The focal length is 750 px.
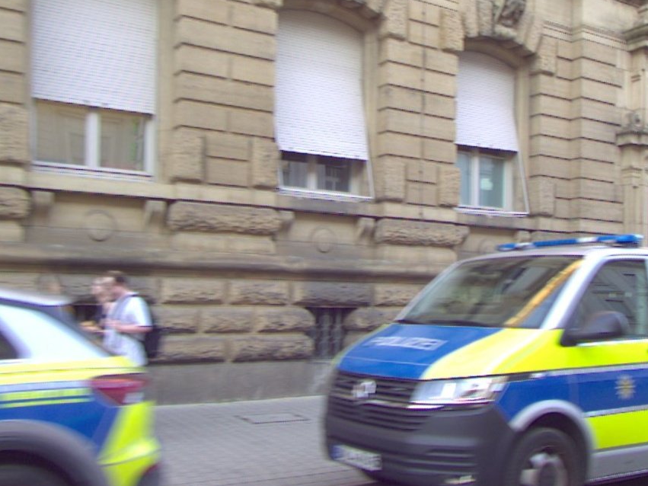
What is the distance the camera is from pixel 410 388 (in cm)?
509

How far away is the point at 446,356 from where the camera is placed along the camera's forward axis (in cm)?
486

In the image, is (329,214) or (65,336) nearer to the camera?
(65,336)

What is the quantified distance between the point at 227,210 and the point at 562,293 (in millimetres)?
6366

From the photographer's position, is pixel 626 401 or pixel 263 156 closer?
pixel 626 401

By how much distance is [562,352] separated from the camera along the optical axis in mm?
5065

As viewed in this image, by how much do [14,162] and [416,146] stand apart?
20.7ft

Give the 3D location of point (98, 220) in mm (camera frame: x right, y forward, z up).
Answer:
(-3006, 10021, 277)

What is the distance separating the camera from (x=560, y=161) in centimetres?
1442

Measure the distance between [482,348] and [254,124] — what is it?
6902mm

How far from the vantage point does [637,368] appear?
544 centimetres

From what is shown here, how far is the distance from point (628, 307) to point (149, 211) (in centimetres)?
670

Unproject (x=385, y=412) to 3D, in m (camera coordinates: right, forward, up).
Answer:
(0.42, 5.02, -1.10)

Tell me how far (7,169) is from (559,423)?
23.5 ft

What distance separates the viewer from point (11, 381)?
339 cm

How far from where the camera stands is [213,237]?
10603 mm

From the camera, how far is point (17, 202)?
9.25 m

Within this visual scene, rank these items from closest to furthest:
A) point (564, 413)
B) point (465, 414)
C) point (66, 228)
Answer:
point (465, 414) → point (564, 413) → point (66, 228)

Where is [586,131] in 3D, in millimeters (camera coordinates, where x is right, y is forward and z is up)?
(5018, 14474, 2037)

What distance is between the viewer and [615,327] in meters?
5.18

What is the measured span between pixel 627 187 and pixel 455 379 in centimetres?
1120

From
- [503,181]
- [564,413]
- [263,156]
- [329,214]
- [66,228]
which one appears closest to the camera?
[564,413]

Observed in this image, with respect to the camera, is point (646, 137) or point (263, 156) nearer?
point (263, 156)
